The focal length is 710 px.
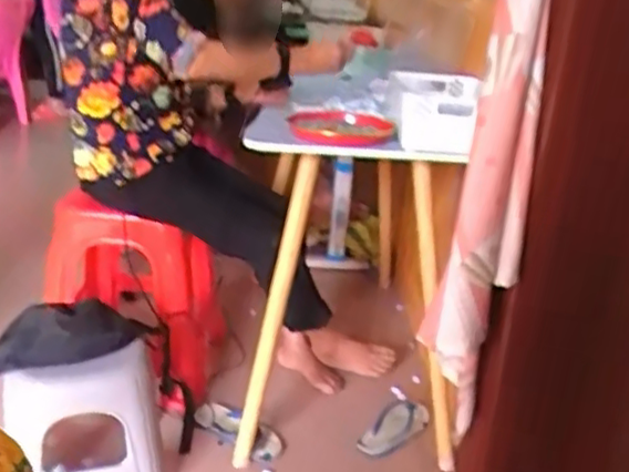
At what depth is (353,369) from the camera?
74.04 inches

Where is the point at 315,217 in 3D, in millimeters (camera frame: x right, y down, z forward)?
(2, -68, 2650)

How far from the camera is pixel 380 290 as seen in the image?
2350 millimetres

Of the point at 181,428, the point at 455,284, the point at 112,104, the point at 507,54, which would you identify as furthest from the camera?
the point at 181,428

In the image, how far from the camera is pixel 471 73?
57.16 inches

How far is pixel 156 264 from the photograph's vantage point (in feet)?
5.329

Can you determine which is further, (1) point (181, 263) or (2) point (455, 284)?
(1) point (181, 263)

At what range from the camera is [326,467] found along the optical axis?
1.695 metres

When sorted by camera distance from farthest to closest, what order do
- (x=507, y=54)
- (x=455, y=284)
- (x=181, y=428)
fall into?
(x=181, y=428) → (x=455, y=284) → (x=507, y=54)

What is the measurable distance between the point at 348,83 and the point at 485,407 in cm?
96.4

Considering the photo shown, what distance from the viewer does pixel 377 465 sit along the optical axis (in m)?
1.648

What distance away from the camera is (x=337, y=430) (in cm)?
173.1

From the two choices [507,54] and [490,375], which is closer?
[507,54]

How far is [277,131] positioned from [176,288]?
45.0cm

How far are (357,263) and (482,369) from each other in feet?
3.571

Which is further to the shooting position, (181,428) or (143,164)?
(181,428)

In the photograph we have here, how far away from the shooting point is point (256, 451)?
5.311 ft

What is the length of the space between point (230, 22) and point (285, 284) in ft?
3.779

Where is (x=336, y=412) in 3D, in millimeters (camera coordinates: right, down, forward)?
(54, 441, 1771)

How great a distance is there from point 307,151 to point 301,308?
19.93 inches

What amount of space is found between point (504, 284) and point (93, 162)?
0.896 metres

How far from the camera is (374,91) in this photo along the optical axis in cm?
179.9

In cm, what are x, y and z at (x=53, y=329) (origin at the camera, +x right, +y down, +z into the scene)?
(-48.4, 17.4, 132.7)
